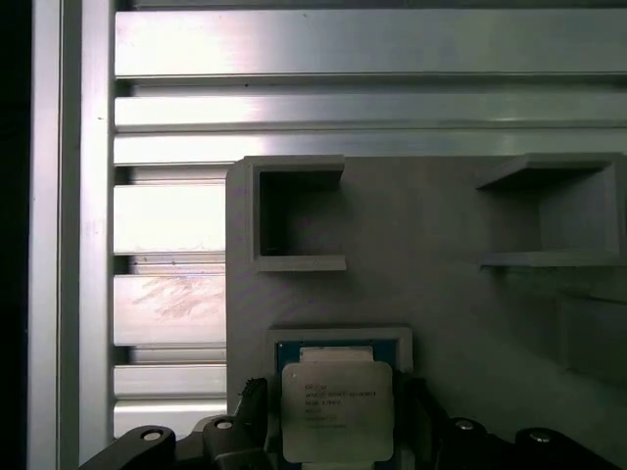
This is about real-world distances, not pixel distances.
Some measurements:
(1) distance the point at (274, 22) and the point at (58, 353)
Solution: 17.7 cm
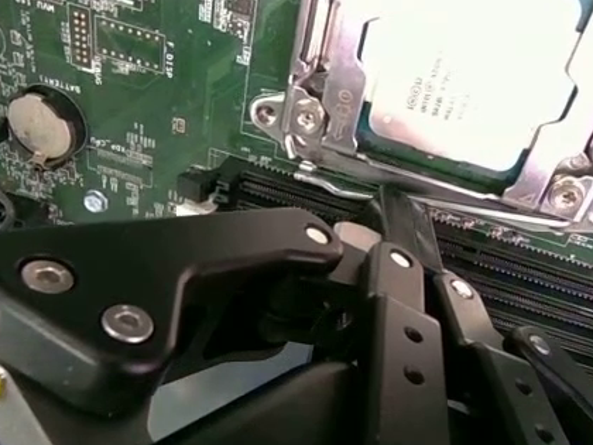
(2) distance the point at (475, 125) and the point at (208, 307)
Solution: 7.9 cm
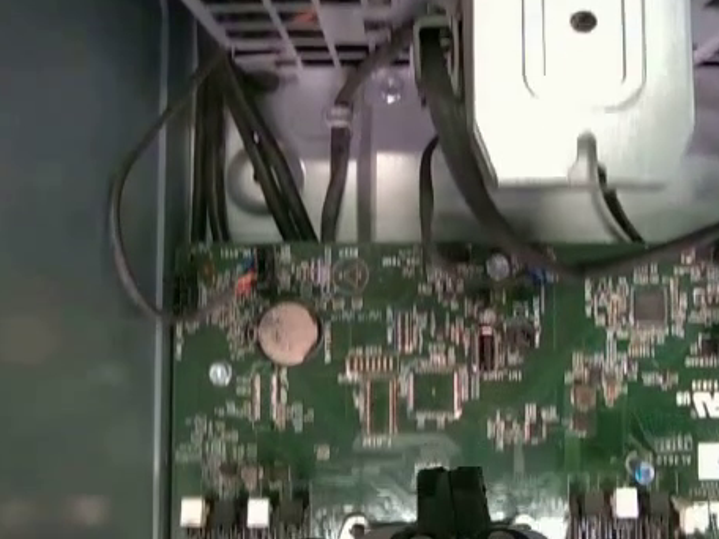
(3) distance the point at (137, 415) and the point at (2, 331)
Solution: 7.3 cm
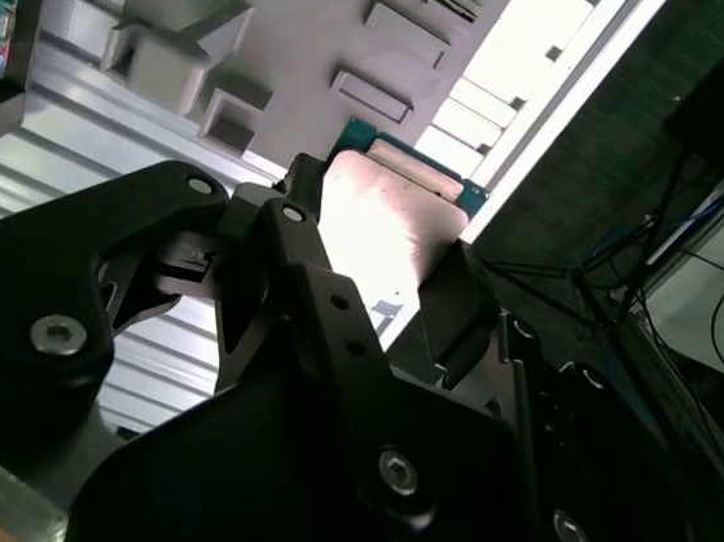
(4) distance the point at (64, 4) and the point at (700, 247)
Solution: 137.5 cm
